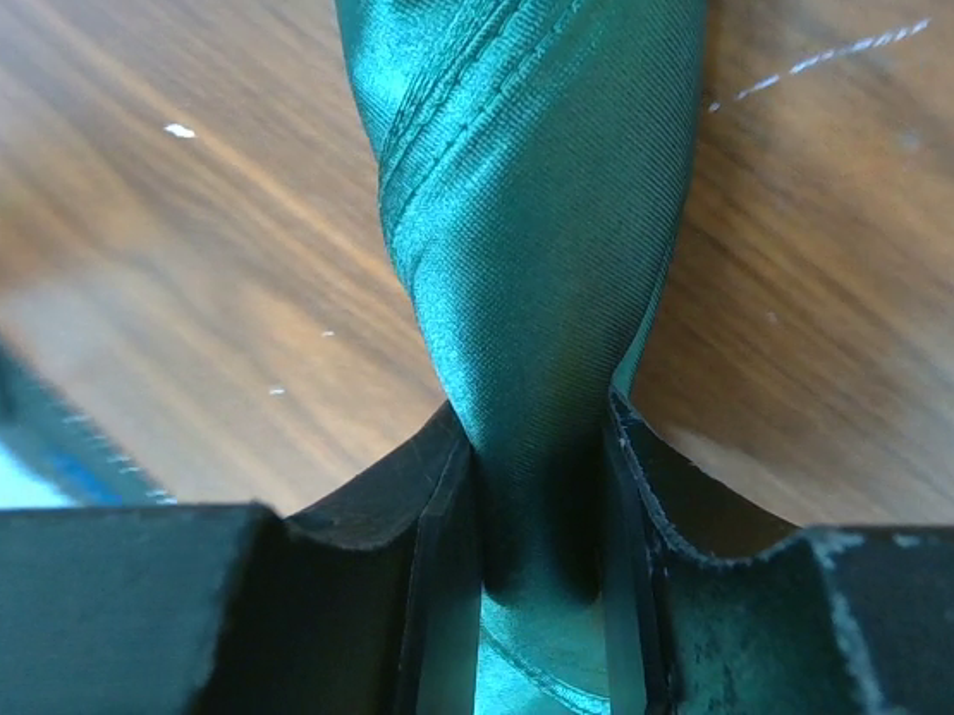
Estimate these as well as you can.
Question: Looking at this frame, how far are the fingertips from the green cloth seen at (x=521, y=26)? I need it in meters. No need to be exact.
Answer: 0.09

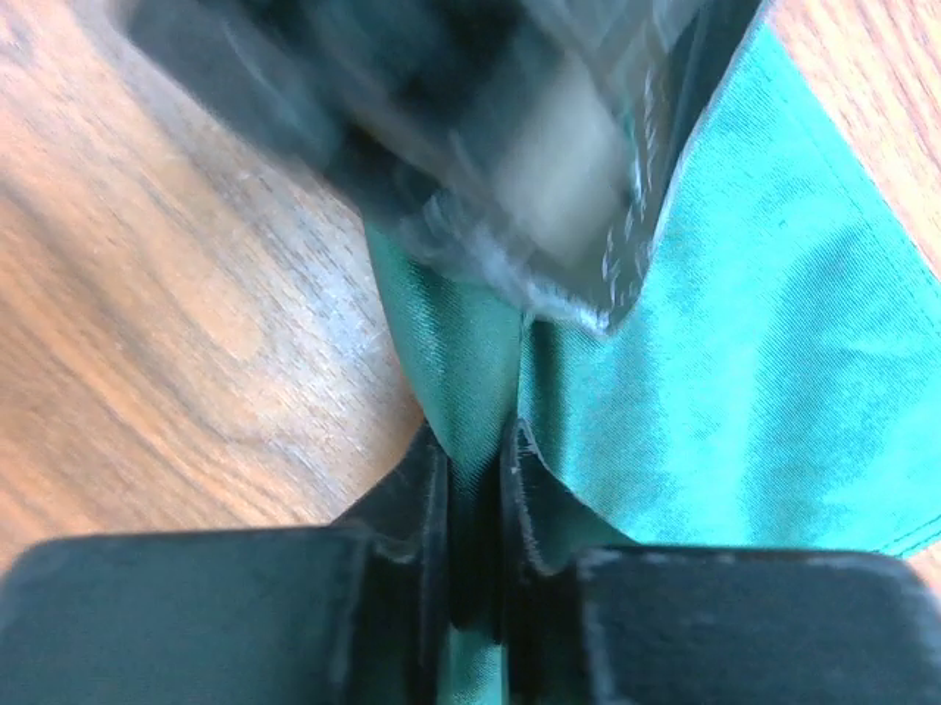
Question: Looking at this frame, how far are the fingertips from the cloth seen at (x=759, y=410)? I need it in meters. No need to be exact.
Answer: 0.08

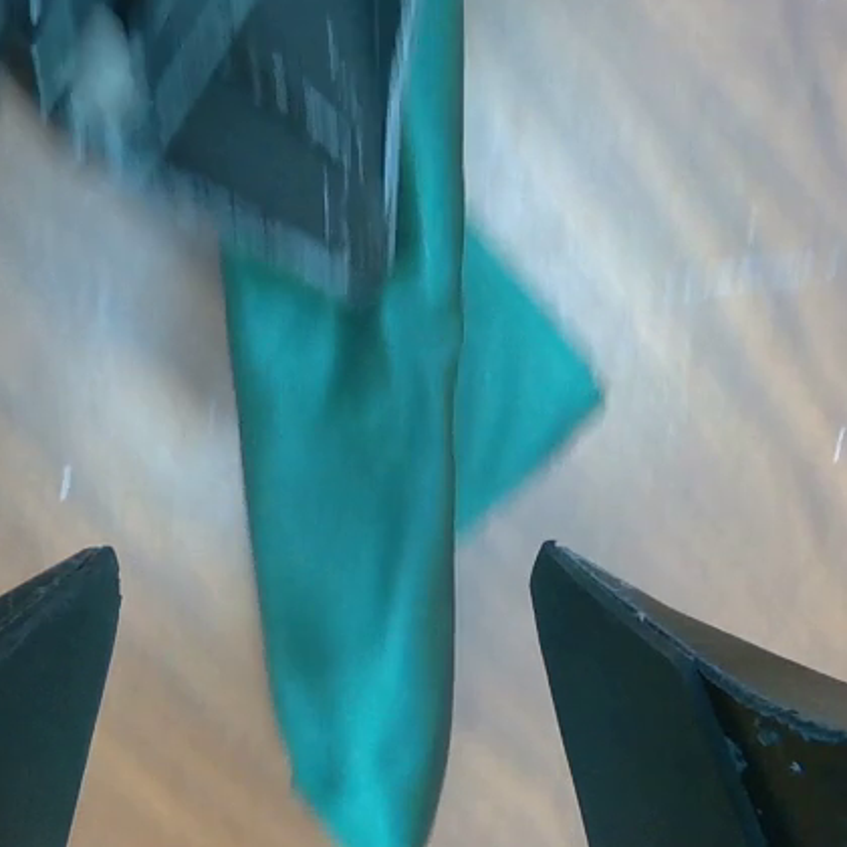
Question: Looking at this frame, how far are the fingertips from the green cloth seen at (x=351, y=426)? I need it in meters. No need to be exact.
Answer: 0.06

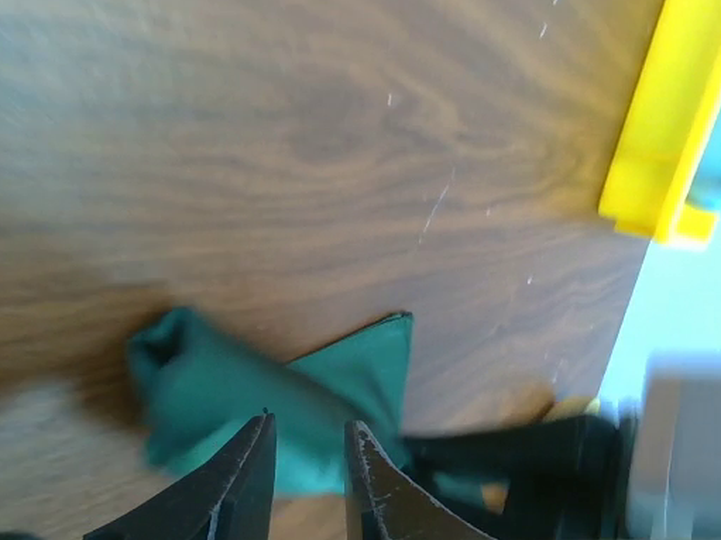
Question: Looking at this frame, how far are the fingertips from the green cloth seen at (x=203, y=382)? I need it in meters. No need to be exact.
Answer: 0.04

